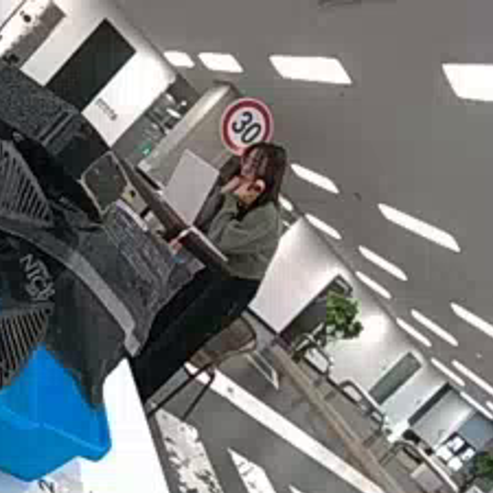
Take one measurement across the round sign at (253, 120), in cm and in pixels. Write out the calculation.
Real size ~ 40.6 cm
Edges: (223, 135), (270, 112)
Size in the image = sqrt((270 - 223)**2 + (135 - 112)**2) = 52 px
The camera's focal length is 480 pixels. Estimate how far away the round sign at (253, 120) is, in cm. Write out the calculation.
Depth = focal length * real size / size in the image = 480 * 40.6 / 52 = 374.8 cm
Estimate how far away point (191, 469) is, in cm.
249.8
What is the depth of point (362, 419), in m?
6.616
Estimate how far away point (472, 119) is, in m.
3.093
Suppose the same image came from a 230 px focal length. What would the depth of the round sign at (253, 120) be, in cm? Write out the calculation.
Depth = focal length * real size / size in the image = 230 * 40.6 / 52 = 179.6 cm
